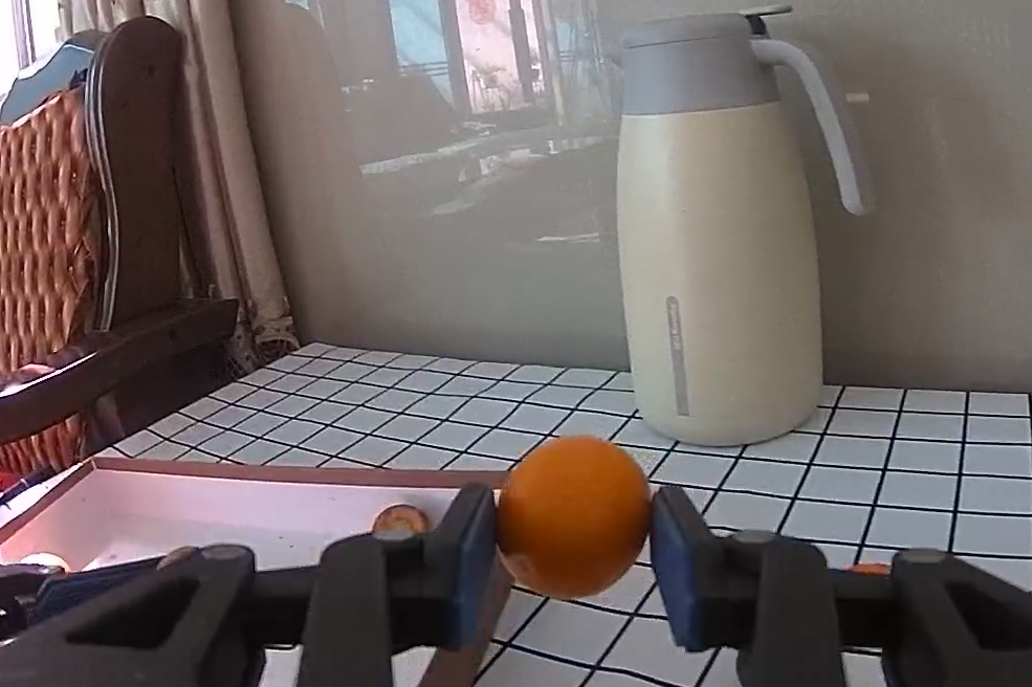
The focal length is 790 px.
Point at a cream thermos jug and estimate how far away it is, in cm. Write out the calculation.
Position in the image: (711, 191)
Opposite edges: (735, 14), (753, 441)
Apparent size = sqrt((753 - 735)^2 + (441 - 14)^2) = 427 px
True size: about 26.6 cm
Depth = focal length * true size / apparent size = 790 * 26.6 / 427 = 49.2 cm
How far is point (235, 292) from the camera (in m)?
0.850
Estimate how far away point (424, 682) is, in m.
0.267
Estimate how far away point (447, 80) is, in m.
0.686
